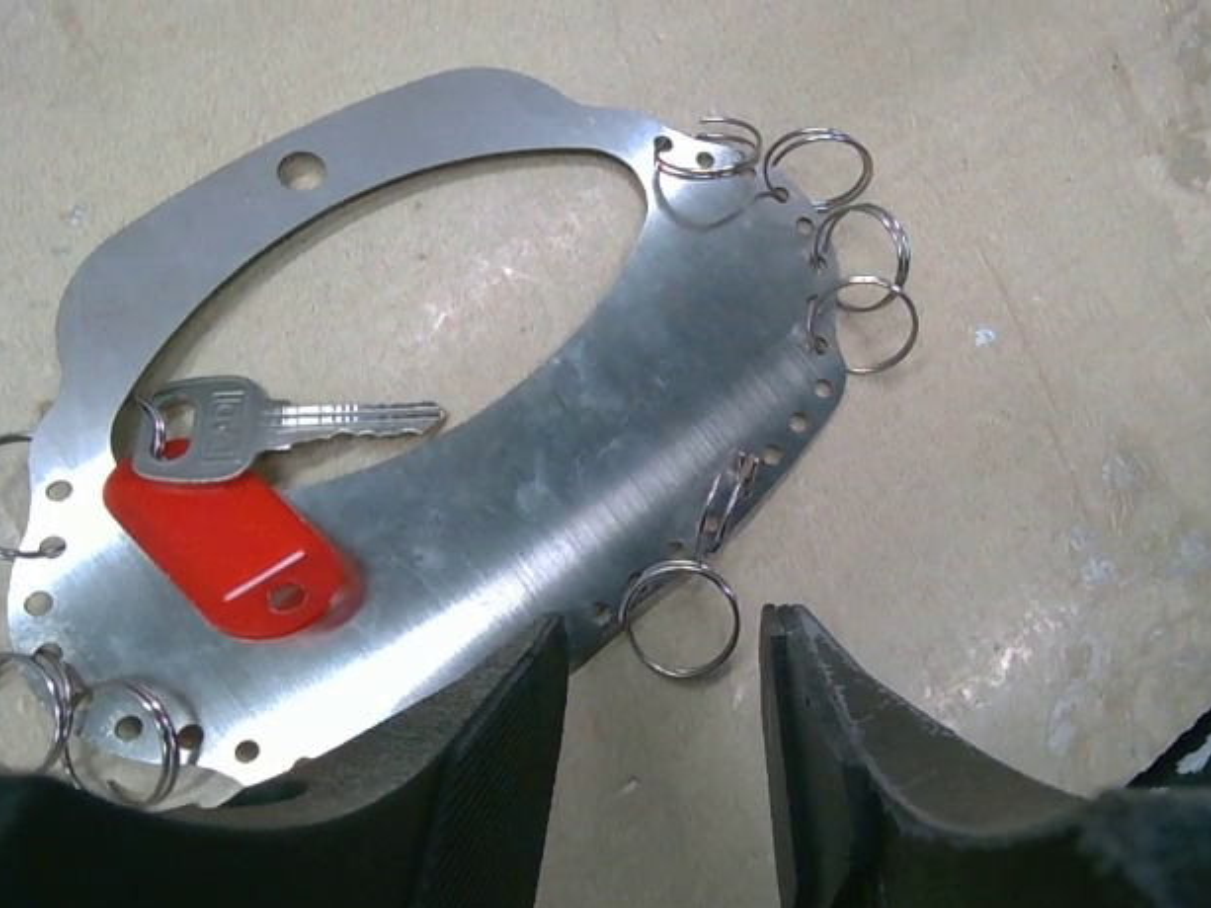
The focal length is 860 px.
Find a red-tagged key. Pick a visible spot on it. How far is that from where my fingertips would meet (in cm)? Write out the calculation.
Where the fingertips would meet: pixel (675, 619), depth ~ 14.8 cm
Red-tagged key: pixel (267, 581), depth ~ 14.0 cm
Forward = object depth - fingertip depth = 14.0 - 14.8 = -0.8 cm
Right of the fingertips ~ -6.7 cm
Down from the fingertips ~ -0.7 cm
Distance = sqrt(forward**2 + right**2 + down**2) = sqrt((-0.8)**2 + (-6.7)**2 + (-0.7)**2) = 6.8 cm
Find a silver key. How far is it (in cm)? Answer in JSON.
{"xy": [243, 425], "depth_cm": 15.6}
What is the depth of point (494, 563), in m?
0.16
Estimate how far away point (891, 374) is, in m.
0.19
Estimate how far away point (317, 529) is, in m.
0.16
